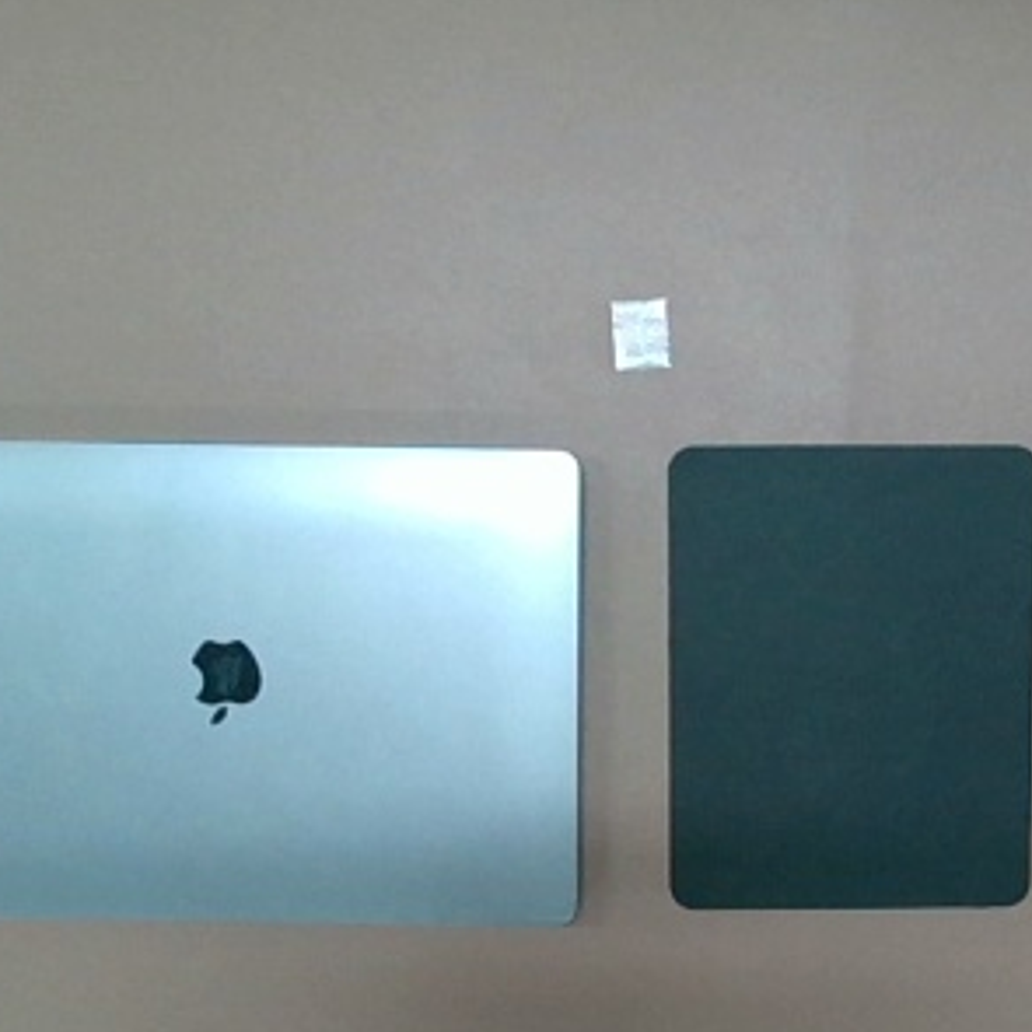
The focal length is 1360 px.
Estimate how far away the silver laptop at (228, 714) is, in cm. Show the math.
Physical span ≈ 20.9 cm
Edges: (226, 916), (233, 444)
Apparent span = √((233 - 226)² + (916 - 444)²) = 472 px
Distance = focal length · physical span / apparent span = 1360 · 20.9 / 472 = 60.2 cm
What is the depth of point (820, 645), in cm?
60.3
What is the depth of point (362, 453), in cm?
58.3
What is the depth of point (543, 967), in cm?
61.7
